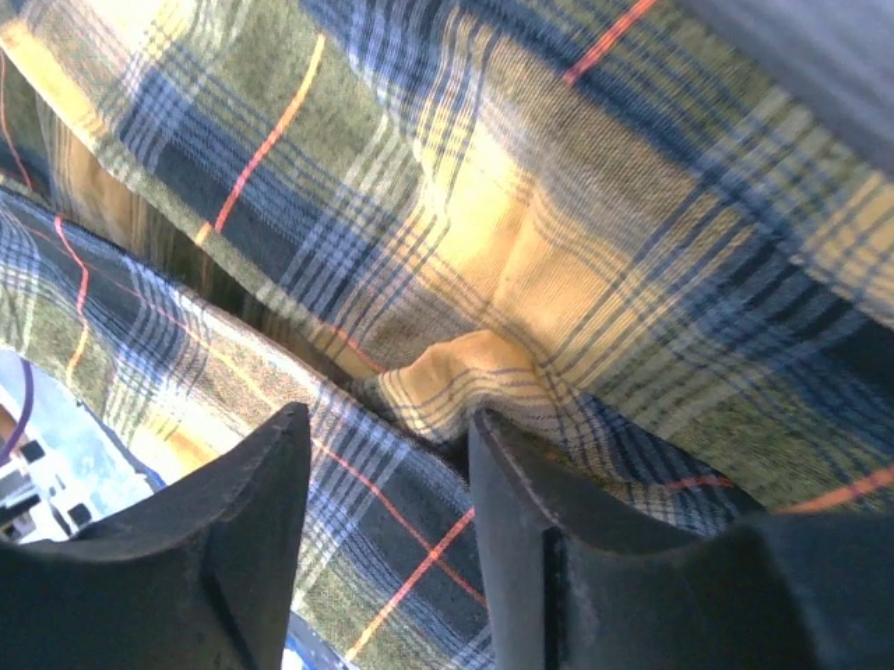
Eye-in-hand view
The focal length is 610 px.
Q1. How far ahead of your fingertips is the plaid cloth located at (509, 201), counting only the way the gripper faces?
A1. 0.9 centimeters

Q2. Which way is the plaid cloth from the gripper, left or right?
(A) left
(B) right
A2. (B)

